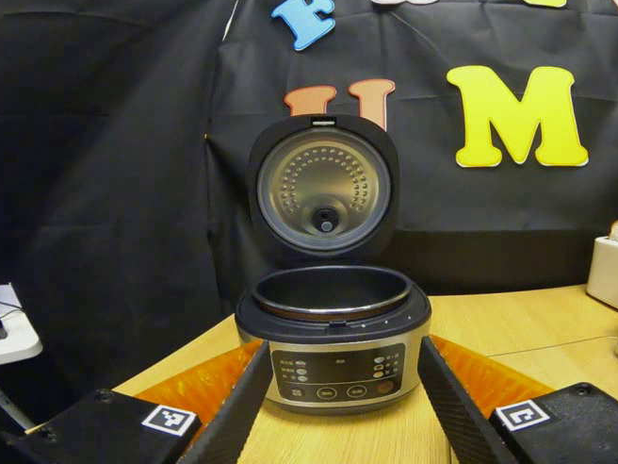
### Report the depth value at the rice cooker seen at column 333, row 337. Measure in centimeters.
22.5 cm.

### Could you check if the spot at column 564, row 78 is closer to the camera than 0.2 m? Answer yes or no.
No.

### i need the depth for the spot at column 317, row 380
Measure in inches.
9.0 in.

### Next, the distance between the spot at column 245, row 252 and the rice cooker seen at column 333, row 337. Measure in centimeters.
66.3 cm.

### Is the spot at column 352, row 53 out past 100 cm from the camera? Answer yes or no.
No.

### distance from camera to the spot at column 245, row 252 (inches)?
33.7 in.

